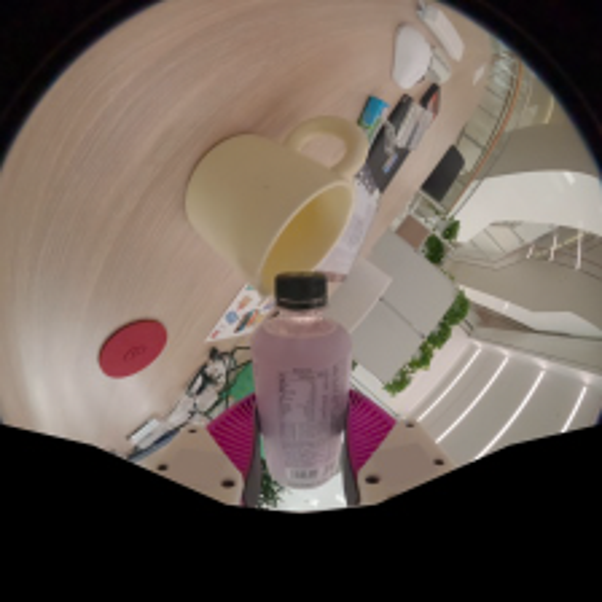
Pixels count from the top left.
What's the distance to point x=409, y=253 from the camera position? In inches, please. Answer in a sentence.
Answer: The camera is separated from point x=409, y=253 by 107.4 inches.
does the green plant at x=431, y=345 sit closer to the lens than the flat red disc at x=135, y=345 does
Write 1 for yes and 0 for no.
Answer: 0
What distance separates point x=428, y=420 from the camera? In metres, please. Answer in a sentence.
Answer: Point x=428, y=420 sits 5.070 metres from the camera.
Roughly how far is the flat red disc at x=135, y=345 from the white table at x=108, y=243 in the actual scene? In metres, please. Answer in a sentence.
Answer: Measured point to point, the flat red disc at x=135, y=345 and the white table at x=108, y=243 are 0.126 metres apart.
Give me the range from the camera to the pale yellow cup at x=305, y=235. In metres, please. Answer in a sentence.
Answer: From where the picture was taken, the pale yellow cup at x=305, y=235 is about 0.179 metres away.
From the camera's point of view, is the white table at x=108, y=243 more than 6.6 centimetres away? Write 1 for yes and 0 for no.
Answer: 1
